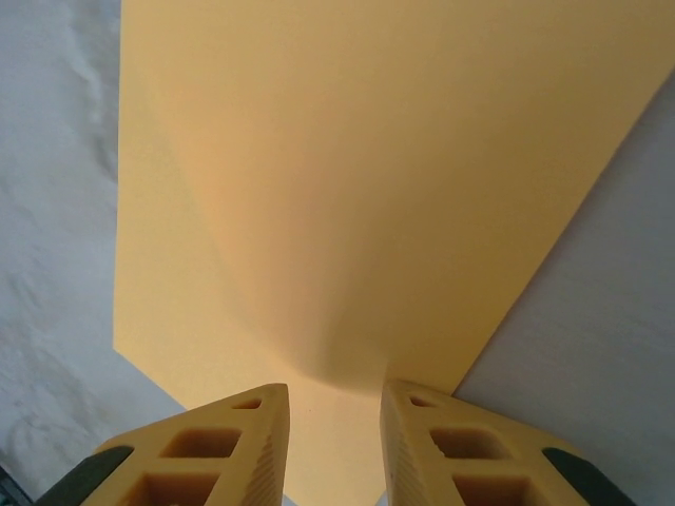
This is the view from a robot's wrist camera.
How far into the scene is the spot at pixel (636, 258), counting from the camera? Give it in inches. A rough figure will do. Digits only. Answer: 2
the spot at pixel (66, 161) vs the spot at pixel (537, 461), which is further away Answer: spot at pixel (66, 161)
Is the spot at pixel (495, 152) less than 4 inches from the camera? Return a boolean. Answer: True
